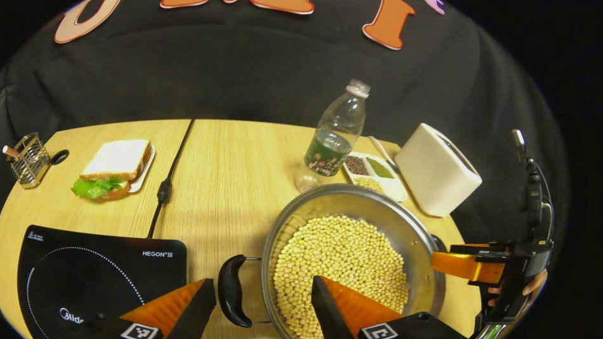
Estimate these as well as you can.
Is the black induction cooktop located at column 93, row 268 more in the foreground than the steel pot located at column 361, row 206?
[1] Yes
[2] No
[1] Yes
What depth does the camera see the spot at pixel column 239, row 115 at?
[1] 247 mm
[2] 441 mm
[2] 441 mm
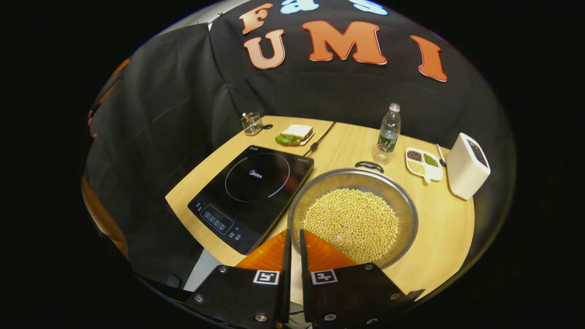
Is the round silver metal pot located at column 354, row 219 more in the foreground than the little plate located at column 306, row 140?
[1] Yes
[2] No
[1] Yes
What depth does the camera see the flat black induction cooktop located at column 253, row 194 at?
[1] 348 mm
[2] 940 mm
[3] 572 mm
[1] 348 mm
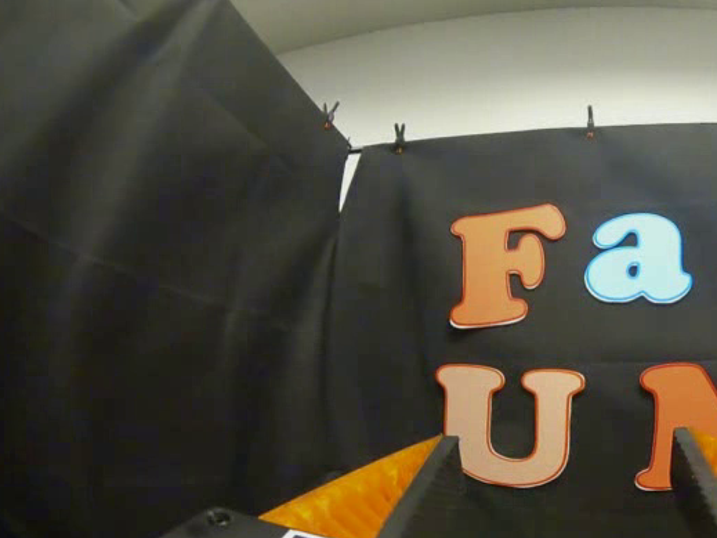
Is the spot at pixel column 612, row 382 more in the foreground than the spot at pixel column 449, row 332?
[1] Yes
[2] No
[1] Yes
What depth does the camera see the spot at pixel column 643, row 195 at?
[1] 401 mm
[2] 1465 mm
[3] 766 mm
[4] 2802 mm
[3] 766 mm
